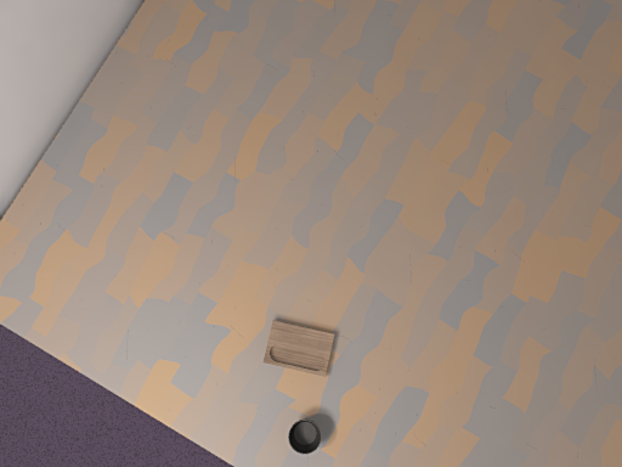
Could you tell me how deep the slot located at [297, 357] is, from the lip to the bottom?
0.7 centimeters
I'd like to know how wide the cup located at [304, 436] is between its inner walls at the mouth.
4.5 centimeters
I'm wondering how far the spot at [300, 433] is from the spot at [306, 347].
12.6 centimeters
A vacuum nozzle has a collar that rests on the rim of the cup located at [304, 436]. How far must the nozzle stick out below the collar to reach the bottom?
3.3 centimeters
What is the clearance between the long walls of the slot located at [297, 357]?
2.6 centimeters
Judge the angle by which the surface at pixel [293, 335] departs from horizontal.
0 deg
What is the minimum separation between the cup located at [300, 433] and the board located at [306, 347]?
6.4 centimeters
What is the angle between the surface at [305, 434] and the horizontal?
0 deg
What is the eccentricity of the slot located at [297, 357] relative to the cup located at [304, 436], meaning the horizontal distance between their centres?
11.1 centimeters
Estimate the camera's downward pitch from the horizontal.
82 deg
